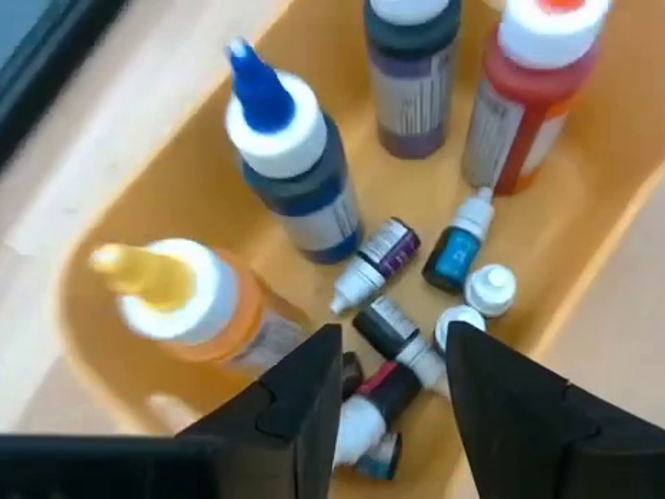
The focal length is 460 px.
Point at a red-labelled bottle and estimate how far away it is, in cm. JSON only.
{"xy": [541, 52], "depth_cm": 13.4}
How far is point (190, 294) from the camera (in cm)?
11.8
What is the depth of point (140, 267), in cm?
10.3
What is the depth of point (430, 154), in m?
0.224
